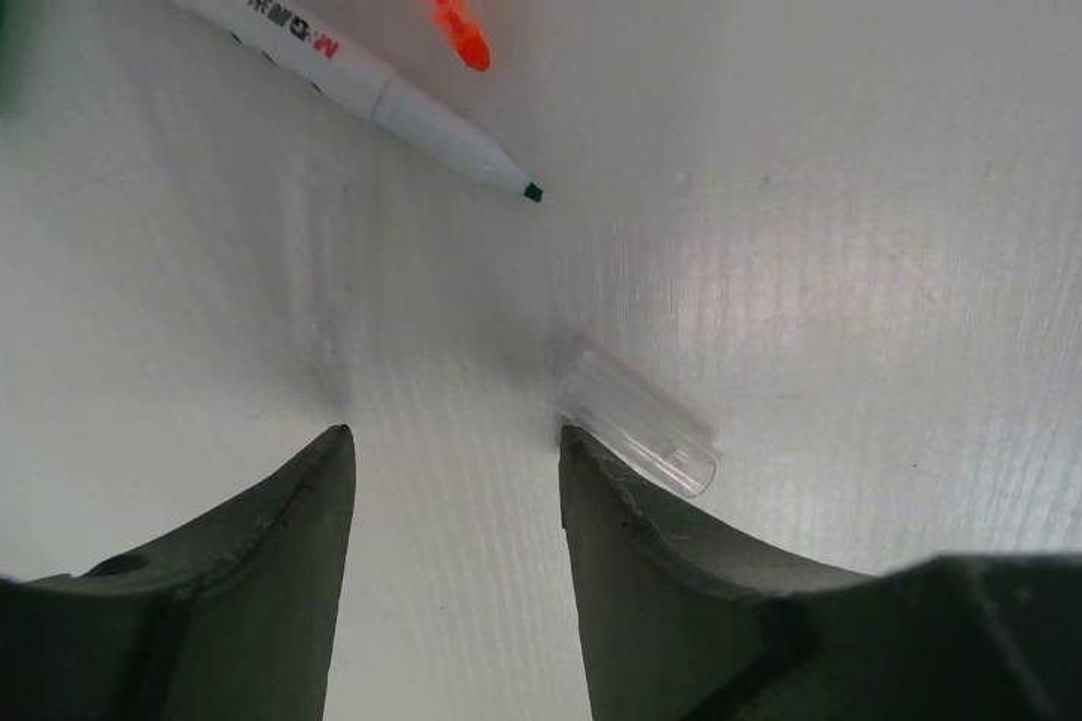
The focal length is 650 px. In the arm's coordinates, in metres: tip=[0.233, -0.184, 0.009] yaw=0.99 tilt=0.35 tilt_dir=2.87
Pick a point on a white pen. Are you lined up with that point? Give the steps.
White pen: at (400, 105)
Going straight down, the gripper lands at: (458, 427)
Gap right in the image ≈ -0.008 m
Gap up in the image ≈ 0.074 m
Image right, in the arm's axes = (cos(yaw), sin(yaw)) = (cos(0.99), sin(0.99)) = (0.549, 0.836)
Image up, in the arm's axes = (-sin(yaw), cos(yaw)) = (-0.836, 0.549)
Move = gap right × image right + gap up × image up = -0.008 × (0.549, 0.836) + 0.074 × (-0.836, 0.549) = (-0.066, 0.034) m
Target = tip + move = (0.233, -0.184) + (-0.066, 0.034) = (0.167, -0.150) m
Distance to move = √((-0.066)² + 0.034²) = 0.074 m
Lined up (within 0.02 m)? 0.074 ≥ 0.02, so no
